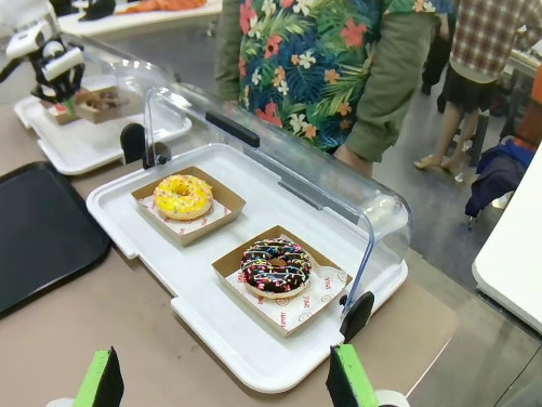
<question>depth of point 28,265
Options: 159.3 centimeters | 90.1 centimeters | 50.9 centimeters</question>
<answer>50.9 centimeters</answer>
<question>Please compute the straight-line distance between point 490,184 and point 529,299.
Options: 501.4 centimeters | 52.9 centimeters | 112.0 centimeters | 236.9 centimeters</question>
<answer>112.0 centimeters</answer>
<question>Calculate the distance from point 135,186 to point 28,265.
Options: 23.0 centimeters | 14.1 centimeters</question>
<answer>23.0 centimeters</answer>
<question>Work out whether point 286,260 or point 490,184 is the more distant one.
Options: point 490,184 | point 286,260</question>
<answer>point 490,184</answer>
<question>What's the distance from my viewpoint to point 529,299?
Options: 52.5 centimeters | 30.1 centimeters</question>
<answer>52.5 centimeters</answer>
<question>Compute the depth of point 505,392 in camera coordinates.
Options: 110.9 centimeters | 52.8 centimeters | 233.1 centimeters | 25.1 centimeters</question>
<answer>110.9 centimeters</answer>
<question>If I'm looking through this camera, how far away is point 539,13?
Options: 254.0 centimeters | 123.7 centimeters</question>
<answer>123.7 centimeters</answer>
